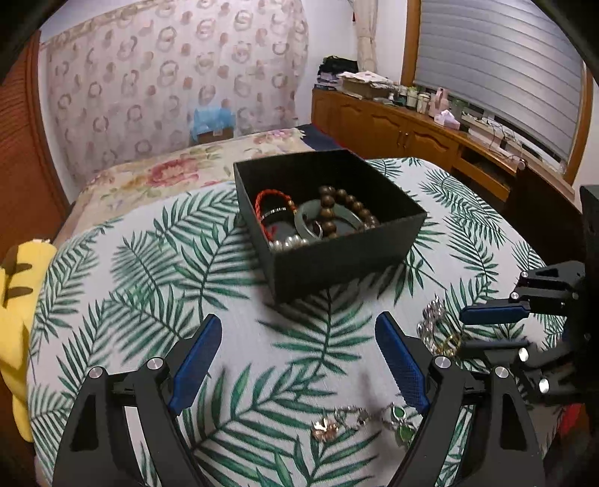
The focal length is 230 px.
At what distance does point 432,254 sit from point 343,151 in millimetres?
146

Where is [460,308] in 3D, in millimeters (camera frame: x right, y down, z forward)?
(144, 48, 165)

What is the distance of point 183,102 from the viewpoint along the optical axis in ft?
4.60

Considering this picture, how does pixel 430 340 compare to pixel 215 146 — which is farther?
pixel 215 146

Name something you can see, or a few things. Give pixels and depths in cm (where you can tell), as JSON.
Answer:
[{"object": "green-stone chain", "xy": [363, 419]}, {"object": "palm-leaf cloth", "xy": [149, 262], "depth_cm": 18.6}, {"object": "jade bangle", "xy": [300, 220]}, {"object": "red cord bracelet", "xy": [269, 202]}, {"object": "black box", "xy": [336, 259], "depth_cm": 15.1}, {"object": "wooden bead bracelet", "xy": [347, 209]}]

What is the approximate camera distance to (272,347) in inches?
5.64

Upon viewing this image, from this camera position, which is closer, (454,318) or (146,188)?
(454,318)

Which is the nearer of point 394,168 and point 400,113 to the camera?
point 394,168

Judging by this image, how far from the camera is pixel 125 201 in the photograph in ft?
2.45

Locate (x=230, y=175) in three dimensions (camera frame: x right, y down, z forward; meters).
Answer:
(-0.289, -0.333, 0.895)

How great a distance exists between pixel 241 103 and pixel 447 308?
210.3 cm

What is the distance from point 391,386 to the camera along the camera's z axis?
125 mm

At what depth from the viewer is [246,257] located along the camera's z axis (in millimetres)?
196

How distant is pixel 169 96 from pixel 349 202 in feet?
6.38

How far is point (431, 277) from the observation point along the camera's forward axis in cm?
18.9

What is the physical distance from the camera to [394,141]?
1313 mm

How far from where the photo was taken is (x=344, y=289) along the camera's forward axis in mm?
178

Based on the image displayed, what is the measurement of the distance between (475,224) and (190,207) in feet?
1.24
